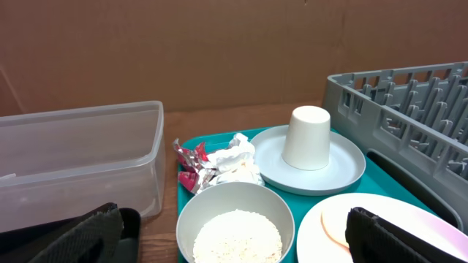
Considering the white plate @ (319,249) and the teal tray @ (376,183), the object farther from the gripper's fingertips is the teal tray.
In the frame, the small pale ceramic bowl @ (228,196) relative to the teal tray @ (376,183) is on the left.
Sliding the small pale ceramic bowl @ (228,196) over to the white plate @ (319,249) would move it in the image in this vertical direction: down.
